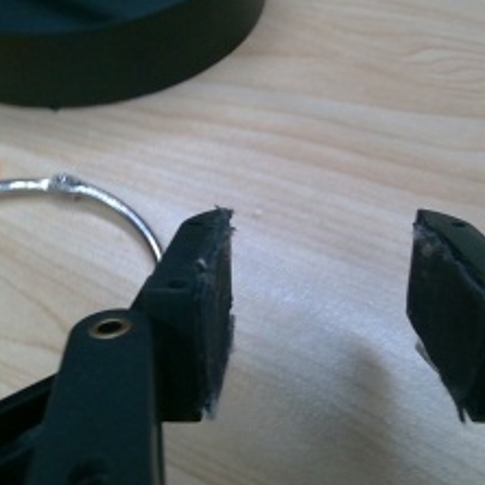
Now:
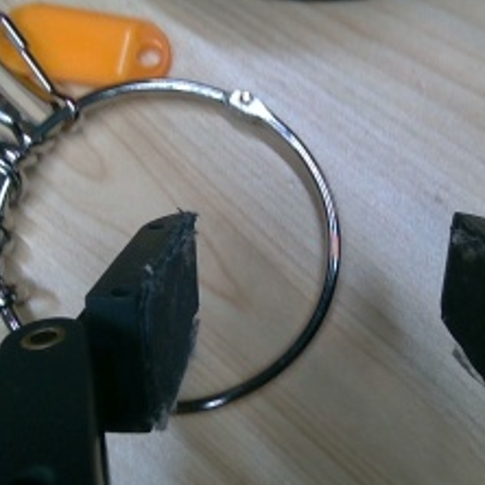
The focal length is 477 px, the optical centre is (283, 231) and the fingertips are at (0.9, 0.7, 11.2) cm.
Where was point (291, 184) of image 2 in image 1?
[119, 239]
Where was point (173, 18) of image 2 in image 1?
out of view
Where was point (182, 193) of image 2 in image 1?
[15, 273]
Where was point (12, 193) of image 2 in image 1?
out of view
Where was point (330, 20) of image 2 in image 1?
[135, 112]
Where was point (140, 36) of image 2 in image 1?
out of view
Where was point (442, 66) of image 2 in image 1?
[235, 121]
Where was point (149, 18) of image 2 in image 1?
out of view
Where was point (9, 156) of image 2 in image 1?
out of view
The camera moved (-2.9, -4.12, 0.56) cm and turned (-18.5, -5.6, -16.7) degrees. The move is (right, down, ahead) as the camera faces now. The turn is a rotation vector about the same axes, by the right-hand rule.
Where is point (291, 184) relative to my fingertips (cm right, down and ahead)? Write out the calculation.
Match in image 1: (119, 239)
Lens distortion: small
Corrected for the turn = (119, 239) rotated by (18.5, 5.6, 16.7) degrees = (188, 41)
Disparity in y = 41 - 184 = -143 px
Pixels from centre = 41 - 231 = -190 px
Depth = (focal length · move down - pixels from centre · move ahead) / disparity = (477 · (-4.12) - (-190) · 0.56) / (-143) = (-1965.24 - (-106.4)) / (-143) = -1858.84 / (-143) = 13.0 cm
Right of the camera = (x - centre x) · depth / focal length = (291 - 283) · 13.0 / 477 = 0.2 cm
Down from the camera = (y - centre y) · depth / focal length = (184 - 231) · 13.0 / 477 = -1.3 cm
From the fingertips = (right, down, depth) - fingertips = (0.2, -1.3, 13.0) - (0.9, 0.7, 11.2) = (-0.7, -2.0, 1.8) cm
Between the fingers? no
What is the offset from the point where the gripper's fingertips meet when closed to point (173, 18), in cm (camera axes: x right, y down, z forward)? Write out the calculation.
Match in image 1: out of view, so can't triangulate
Estimated depth ≈ 14.0 cm
Right of the camera = (x - centre x) · depth / focal length = (173 - 283) · 14.0 / 477 = -3.2 cm
Down from the camera = (y - centre y) · depth / focal length = (18 - 231) · 14.0 / 477 = -6.3 cm
From the fingertips = (right, down, depth) - fingertips = (-3.2, -6.3, 14.0) - (0.9, 0.7, 11.2) = (-4.1, -7.0, 2.8) cm
Between the fingers? no
